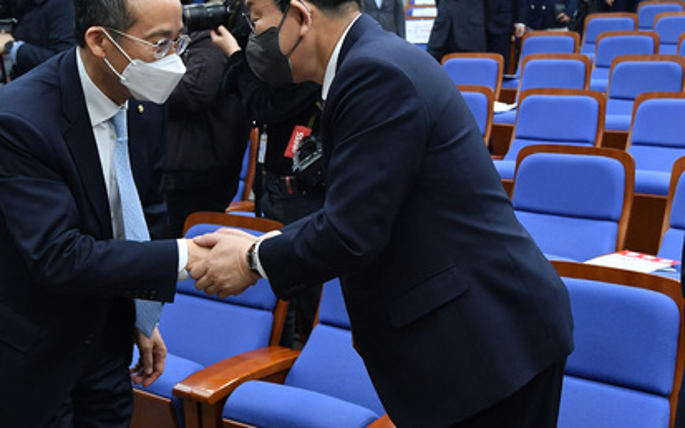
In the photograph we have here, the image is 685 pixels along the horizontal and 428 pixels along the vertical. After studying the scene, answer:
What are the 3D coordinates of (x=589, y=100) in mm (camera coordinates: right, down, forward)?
(1145, -525, 3915)

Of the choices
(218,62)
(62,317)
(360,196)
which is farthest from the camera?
(218,62)

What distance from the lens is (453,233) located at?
1.39m

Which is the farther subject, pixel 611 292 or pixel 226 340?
pixel 226 340

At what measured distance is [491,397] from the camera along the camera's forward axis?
1366mm

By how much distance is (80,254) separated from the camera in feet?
5.06

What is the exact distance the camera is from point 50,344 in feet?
5.40

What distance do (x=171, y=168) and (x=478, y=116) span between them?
172cm

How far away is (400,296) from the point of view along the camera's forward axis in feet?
4.57

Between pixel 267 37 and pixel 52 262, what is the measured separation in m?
0.54

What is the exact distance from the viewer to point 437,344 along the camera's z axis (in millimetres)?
1379

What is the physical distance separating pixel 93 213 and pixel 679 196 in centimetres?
179

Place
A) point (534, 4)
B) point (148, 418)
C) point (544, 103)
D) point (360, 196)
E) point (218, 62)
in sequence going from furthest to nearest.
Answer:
point (534, 4) → point (544, 103) → point (218, 62) → point (148, 418) → point (360, 196)

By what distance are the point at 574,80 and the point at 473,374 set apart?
383 centimetres

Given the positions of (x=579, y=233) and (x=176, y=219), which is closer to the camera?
(x=579, y=233)

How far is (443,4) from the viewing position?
6884 millimetres

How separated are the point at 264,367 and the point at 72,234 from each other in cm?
90

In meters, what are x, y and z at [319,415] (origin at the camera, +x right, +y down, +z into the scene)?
(-0.05, 0.46, 2.03)

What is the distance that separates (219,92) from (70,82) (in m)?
1.36

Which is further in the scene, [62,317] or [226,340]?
[226,340]

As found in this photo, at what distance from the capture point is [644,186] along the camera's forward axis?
11.0ft

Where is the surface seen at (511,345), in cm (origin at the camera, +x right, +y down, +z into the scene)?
(27, 21, 139)

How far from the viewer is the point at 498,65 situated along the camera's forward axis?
18.0ft
